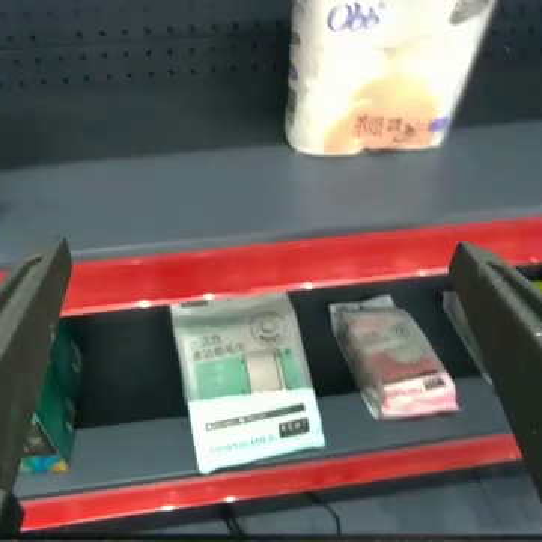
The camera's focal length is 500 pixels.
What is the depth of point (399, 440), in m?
0.684
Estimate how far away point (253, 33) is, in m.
0.569
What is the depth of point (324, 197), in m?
0.413
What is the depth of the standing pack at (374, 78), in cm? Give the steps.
True size ~ 15.1 cm
Endpoints: (288, 78), (467, 78)
Size in the image = 467 - 288 = 179 px
Depth = focal length * true size / size in the image = 500 * 15.1 / 179 = 42.2 cm
